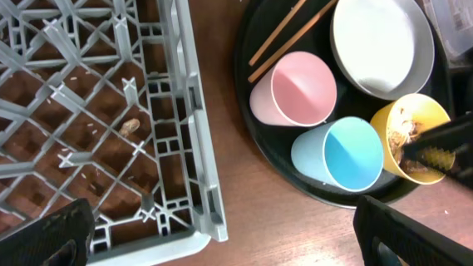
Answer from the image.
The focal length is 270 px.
To push the yellow bowl near (x=427, y=111) off the farther of the photo's left and right edges, which side of it do I poke, right or left? Format: JSON
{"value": "right"}
The yellow bowl near (x=427, y=111) lands on which side, right or left, if the image is flipped top-to-bottom? Format: JSON
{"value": "right"}
